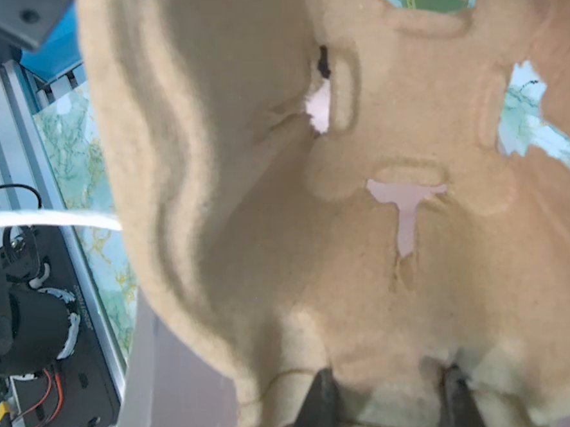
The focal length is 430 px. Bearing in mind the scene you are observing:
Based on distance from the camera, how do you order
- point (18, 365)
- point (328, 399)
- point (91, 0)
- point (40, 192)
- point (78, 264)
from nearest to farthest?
point (91, 0) → point (328, 399) → point (18, 365) → point (78, 264) → point (40, 192)

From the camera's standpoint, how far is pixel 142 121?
0.241ft

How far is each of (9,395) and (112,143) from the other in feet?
1.50

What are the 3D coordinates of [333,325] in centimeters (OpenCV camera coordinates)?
(1.2, 2.3, 10.0)

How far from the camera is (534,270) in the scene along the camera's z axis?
0.303 feet

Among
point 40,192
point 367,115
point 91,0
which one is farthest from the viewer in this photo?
point 40,192

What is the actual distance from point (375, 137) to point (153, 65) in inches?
2.34

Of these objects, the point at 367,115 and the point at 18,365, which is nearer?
the point at 367,115

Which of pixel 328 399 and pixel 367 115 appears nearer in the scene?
pixel 328 399

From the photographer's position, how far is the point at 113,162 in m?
0.08

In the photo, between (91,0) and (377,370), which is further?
(377,370)

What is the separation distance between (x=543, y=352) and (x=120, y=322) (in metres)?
0.42

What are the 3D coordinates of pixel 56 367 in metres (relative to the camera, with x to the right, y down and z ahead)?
(-0.188, 0.119, 0.447)

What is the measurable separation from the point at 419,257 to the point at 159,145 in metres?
0.07

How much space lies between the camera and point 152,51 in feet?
0.23

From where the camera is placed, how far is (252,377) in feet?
0.33

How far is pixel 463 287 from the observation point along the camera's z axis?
99 millimetres

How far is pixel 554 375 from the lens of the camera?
0.09m

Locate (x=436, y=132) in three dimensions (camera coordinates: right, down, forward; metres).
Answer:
(0.040, -0.020, 0.105)

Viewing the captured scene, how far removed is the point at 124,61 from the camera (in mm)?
68

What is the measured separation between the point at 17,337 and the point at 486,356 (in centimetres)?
39.2

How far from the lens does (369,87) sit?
0.10 m

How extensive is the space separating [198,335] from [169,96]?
0.155 ft
